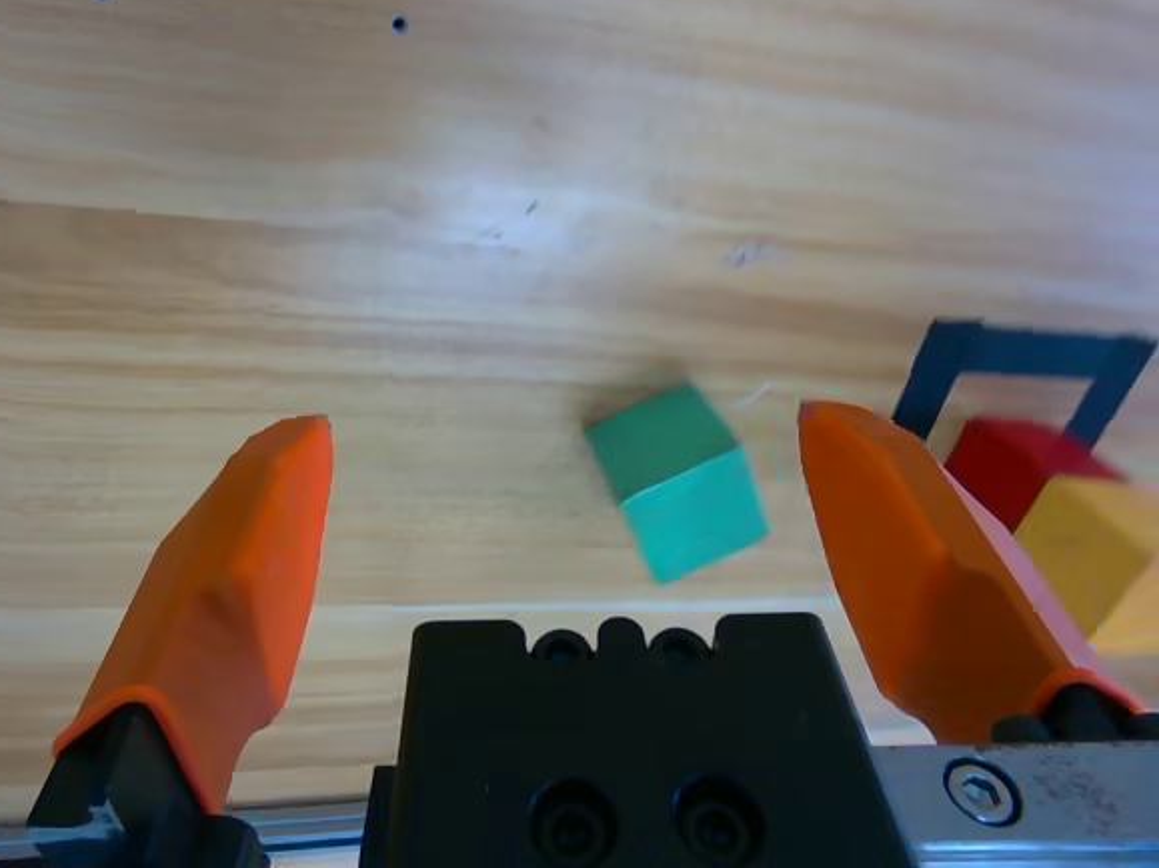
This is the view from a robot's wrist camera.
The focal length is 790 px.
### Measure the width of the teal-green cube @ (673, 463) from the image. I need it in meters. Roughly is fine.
0.04 meters

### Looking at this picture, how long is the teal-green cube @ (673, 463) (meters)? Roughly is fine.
0.06 meters

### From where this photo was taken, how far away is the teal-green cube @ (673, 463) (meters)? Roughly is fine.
0.24 meters

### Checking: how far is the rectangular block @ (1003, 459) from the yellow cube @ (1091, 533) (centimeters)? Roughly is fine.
4 centimeters

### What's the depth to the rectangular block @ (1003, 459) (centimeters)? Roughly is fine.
28 centimeters

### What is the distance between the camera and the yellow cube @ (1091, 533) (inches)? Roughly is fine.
10 inches

